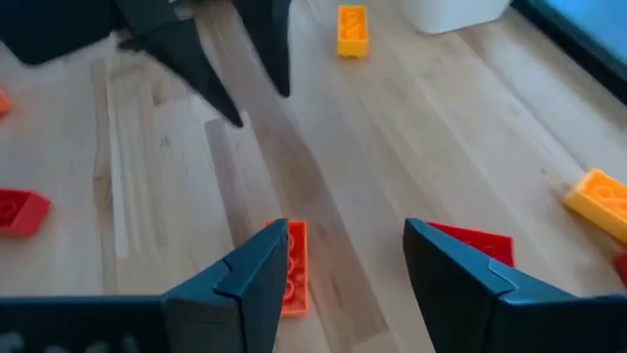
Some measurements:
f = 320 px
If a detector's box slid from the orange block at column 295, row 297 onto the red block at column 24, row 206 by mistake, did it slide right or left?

Left

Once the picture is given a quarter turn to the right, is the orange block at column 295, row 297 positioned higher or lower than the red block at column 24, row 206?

Lower

